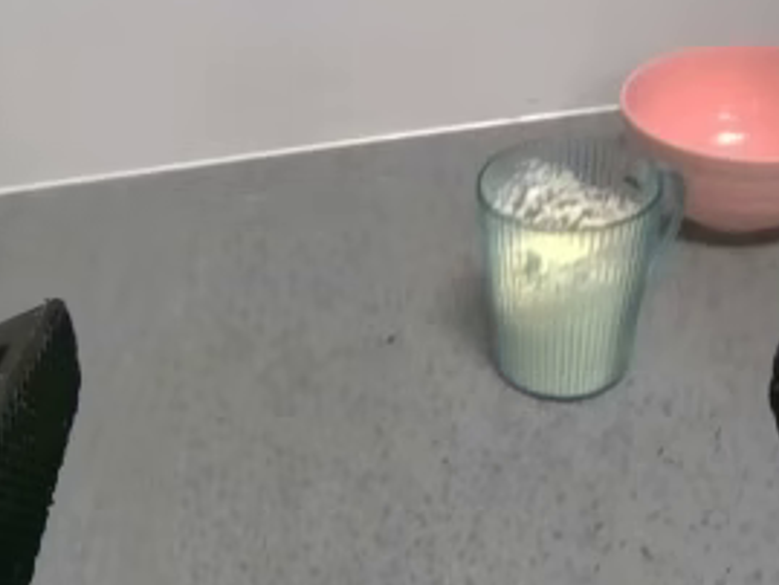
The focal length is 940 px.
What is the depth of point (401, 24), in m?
0.656
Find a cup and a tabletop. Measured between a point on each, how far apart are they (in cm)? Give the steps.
Cup: at (569, 267), depth ≈ 41.4 cm
Tabletop: at (302, 528), depth ≈ 43.6 cm
Difference in the image plane ≈ 16.8 cm
Depth difference = 43.6 - 41.4 = 2.2 cm
Total distance = √(difference in the image plane² + depth difference²) = √(16.8² + 2.2²) = 16.9 cm
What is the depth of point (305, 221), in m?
0.636
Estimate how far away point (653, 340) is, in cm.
50.2
